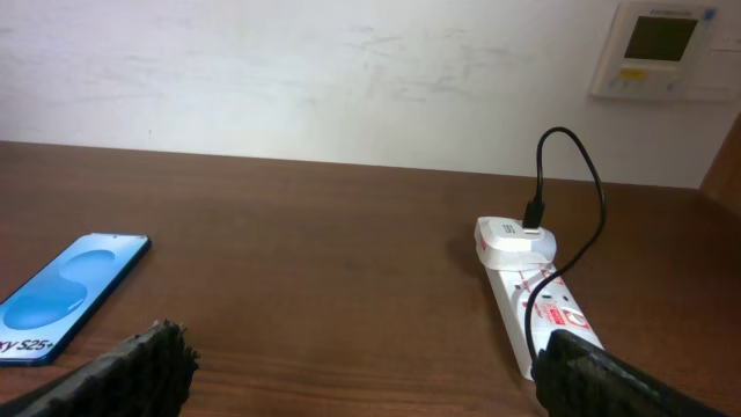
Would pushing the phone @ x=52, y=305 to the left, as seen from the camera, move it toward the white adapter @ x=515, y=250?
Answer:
No
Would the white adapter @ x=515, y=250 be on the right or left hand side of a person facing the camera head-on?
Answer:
Left
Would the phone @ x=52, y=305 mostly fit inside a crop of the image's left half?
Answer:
Yes
